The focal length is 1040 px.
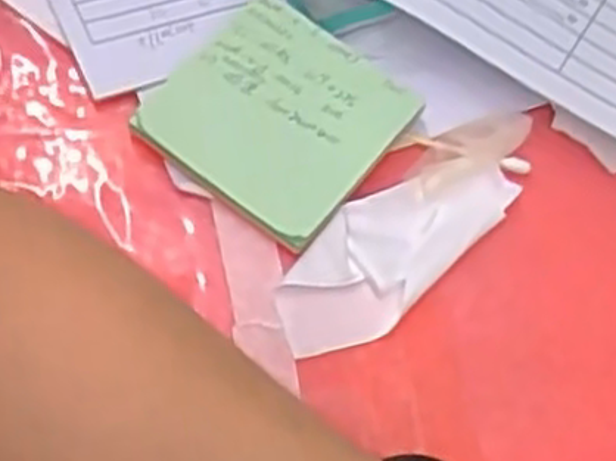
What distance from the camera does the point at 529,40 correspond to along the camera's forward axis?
1.285ft

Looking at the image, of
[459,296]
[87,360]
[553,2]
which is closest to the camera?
[87,360]

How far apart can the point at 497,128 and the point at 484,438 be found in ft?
0.397

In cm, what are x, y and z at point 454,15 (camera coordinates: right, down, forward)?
(5.5, -8.0, 39.6)

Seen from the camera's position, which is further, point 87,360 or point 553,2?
point 553,2

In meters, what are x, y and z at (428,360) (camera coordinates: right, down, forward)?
(0.041, 0.044, 0.348)

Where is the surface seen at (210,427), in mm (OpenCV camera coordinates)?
(-23, 47, 243)

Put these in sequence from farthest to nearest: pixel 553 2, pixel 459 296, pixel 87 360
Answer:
pixel 553 2 > pixel 459 296 > pixel 87 360

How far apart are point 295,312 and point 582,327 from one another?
0.100 meters

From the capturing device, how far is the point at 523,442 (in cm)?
33.7

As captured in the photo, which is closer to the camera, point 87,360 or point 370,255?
point 87,360

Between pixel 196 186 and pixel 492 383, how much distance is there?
124 millimetres

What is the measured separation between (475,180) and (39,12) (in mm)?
175

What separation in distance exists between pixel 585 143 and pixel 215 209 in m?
0.145

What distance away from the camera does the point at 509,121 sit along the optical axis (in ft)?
1.298

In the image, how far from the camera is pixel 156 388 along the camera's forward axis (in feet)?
0.821

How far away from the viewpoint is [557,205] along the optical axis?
38.0 cm

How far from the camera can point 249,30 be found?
1.297ft

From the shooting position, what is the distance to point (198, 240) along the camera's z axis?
1.194ft

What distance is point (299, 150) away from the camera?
372 millimetres

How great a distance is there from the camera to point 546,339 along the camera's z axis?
0.353 metres

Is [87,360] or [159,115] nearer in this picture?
[87,360]

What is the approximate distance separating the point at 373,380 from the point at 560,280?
3.04 inches
